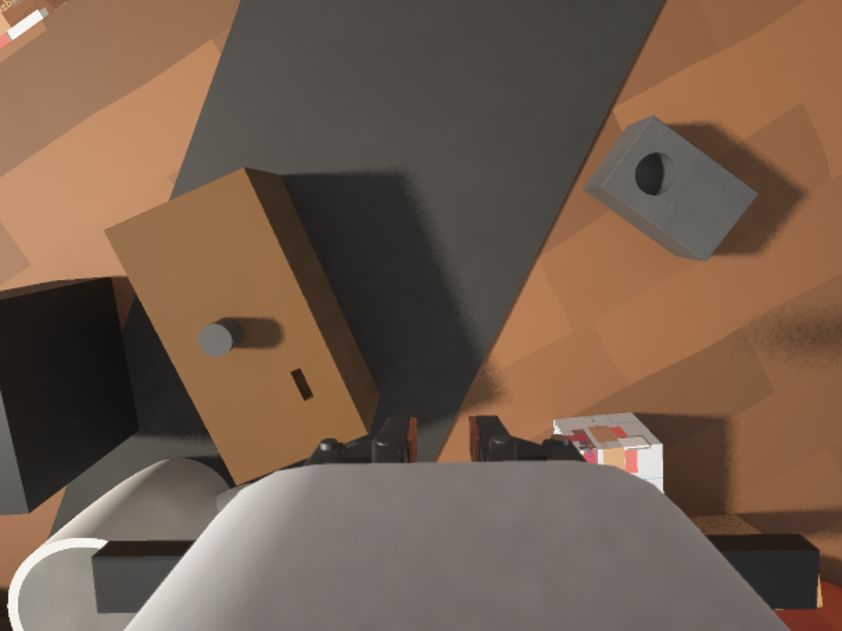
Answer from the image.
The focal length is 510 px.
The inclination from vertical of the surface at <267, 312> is 90°.
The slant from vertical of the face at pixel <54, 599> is 0°.
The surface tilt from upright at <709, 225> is 90°.
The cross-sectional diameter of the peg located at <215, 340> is 0.6 inches.
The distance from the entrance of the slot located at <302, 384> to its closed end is 0.3 inches.
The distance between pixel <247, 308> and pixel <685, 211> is 8.8 inches.
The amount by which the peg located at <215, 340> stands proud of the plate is 0.6 inches.
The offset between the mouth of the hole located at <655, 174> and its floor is 0.6 inches.
